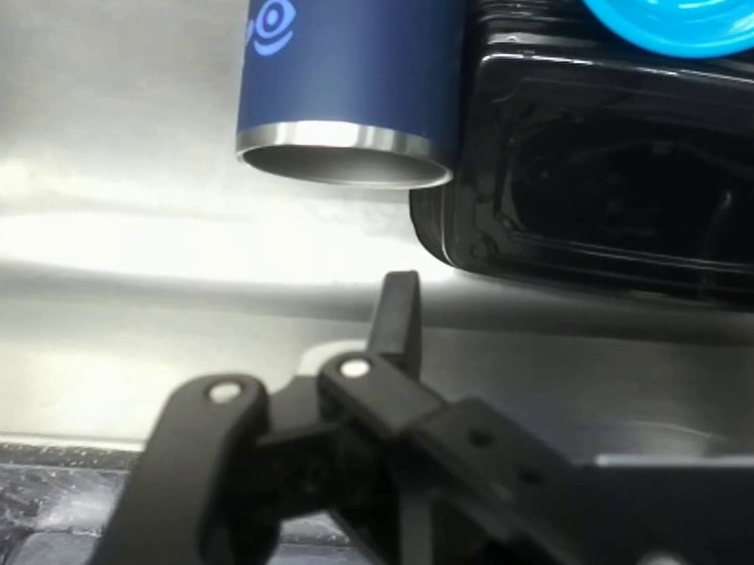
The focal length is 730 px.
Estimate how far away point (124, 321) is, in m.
0.363
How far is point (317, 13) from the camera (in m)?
0.263
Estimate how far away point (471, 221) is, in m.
0.333
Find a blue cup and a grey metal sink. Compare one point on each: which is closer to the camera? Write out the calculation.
Blue cup: at (354, 36), depth: about 26.3 cm
Grey metal sink: at (89, 76), depth: about 35.6 cm
Comparison: 26.3 < 35.6
Closer: blue cup
